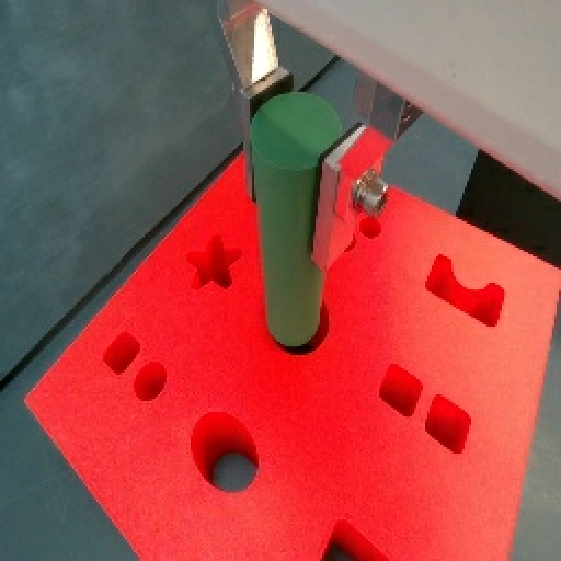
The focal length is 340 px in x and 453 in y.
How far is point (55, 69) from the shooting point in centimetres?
27.1

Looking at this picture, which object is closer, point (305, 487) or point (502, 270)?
point (305, 487)

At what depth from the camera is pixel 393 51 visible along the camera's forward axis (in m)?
0.066

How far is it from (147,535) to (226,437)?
0.186ft

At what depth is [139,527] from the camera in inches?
6.12

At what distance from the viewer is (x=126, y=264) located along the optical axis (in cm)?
29.8

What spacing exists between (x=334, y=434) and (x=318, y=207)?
92 mm

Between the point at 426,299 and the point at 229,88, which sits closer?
the point at 426,299

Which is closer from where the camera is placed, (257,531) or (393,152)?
(257,531)

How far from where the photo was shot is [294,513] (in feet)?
0.506

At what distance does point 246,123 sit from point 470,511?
15.7cm

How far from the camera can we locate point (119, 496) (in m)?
0.162

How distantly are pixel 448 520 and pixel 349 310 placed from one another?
3.61 inches

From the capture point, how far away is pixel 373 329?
0.645 ft

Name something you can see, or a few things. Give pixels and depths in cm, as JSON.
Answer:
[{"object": "star", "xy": [215, 266], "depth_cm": 24.9}, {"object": "red board", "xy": [156, 310], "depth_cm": 21.3}]

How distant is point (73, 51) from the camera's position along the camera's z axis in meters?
0.278

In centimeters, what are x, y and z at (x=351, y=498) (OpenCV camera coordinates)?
(3.6, 7.4, 15.6)

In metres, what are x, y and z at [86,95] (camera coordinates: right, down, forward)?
(-0.156, -0.117, 0.282)
